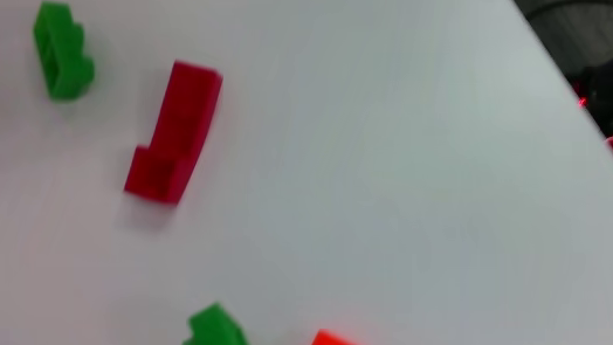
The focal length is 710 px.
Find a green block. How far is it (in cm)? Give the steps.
Pixel: (60, 38)
Edges: (50, 2), (76, 97)
Span in the image = sqrt((76 - 50)^2 + (97 - 2)^2) = 98 px
Actual span ≈ 3.4 cm
Distance from the camera = focal length * actual span / span in the image = 710 * 3.4 / 98 = 24.6 cm
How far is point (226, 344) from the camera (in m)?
0.184
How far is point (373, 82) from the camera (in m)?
0.252
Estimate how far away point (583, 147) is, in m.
0.241
